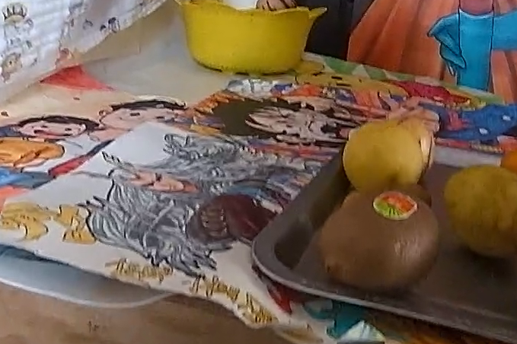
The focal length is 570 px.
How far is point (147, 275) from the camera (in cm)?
24.4
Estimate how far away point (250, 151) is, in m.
0.461
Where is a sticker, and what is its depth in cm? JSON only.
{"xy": [397, 206], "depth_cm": 25.5}
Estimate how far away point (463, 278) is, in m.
0.300
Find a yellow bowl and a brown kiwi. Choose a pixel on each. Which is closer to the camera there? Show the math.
Yellow bowl: pixel (244, 41), depth ≈ 73.1 cm
Brown kiwi: pixel (379, 240), depth ≈ 24.8 cm
Compare the depths: 24.8 < 73.1
Closer: brown kiwi
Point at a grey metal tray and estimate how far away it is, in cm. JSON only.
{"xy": [468, 292], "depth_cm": 28.8}
